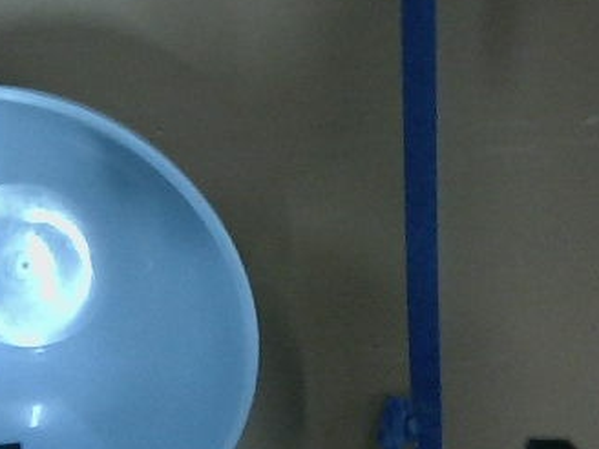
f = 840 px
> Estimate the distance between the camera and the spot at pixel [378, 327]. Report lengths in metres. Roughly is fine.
about 0.27 meters
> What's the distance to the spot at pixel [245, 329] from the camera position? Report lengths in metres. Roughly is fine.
about 0.22 meters
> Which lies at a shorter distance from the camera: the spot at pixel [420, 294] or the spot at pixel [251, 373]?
the spot at pixel [251, 373]
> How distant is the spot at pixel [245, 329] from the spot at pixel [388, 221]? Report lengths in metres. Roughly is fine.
about 0.07 meters
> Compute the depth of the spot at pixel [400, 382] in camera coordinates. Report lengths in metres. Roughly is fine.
about 0.28 meters
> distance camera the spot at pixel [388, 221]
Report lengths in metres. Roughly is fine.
about 0.26 meters
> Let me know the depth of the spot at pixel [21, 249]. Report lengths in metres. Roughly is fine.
about 0.25 meters
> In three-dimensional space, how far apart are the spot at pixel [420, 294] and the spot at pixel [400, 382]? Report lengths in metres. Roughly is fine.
about 0.03 meters
